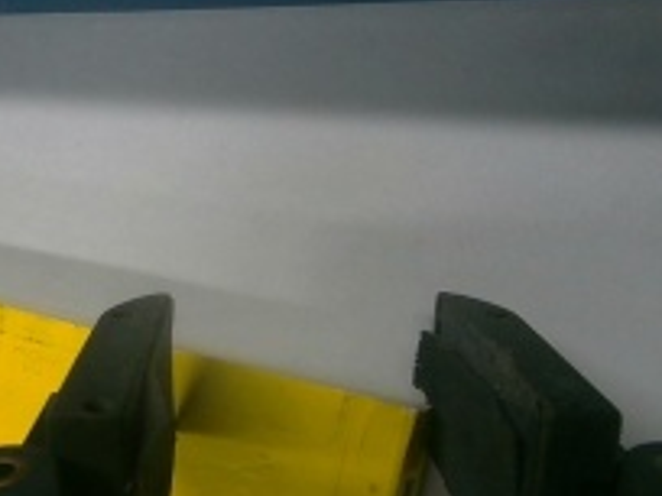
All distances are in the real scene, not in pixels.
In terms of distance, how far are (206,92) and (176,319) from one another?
0.046m

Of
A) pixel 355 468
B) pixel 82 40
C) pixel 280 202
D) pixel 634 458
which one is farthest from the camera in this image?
pixel 82 40

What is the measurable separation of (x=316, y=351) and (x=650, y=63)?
0.067 m

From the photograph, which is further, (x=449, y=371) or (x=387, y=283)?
(x=387, y=283)

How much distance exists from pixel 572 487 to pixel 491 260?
0.050 metres

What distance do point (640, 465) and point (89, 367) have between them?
0.057 metres

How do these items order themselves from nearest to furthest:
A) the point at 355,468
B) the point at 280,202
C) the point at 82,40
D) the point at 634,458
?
the point at 634,458
the point at 355,468
the point at 280,202
the point at 82,40

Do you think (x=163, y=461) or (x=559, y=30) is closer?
(x=163, y=461)

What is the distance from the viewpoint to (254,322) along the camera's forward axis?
0.127 m

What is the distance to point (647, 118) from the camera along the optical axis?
11.1cm

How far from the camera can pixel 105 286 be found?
0.461 ft

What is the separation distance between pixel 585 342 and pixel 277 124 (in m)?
0.065

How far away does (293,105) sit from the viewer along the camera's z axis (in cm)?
13.4

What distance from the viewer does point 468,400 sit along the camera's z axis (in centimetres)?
8.3

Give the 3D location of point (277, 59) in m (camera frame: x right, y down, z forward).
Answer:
(-0.011, -0.036, 0.137)

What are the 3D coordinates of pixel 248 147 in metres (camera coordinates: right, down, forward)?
(-0.016, -0.019, 0.135)

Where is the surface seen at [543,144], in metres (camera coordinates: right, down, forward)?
(0.032, -0.016, 0.116)

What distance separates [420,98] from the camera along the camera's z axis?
125 mm

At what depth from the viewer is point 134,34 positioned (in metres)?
0.152

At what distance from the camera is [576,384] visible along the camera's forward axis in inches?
2.86

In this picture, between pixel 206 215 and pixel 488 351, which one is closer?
pixel 488 351

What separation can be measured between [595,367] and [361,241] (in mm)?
41

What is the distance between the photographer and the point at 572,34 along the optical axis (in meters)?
0.118
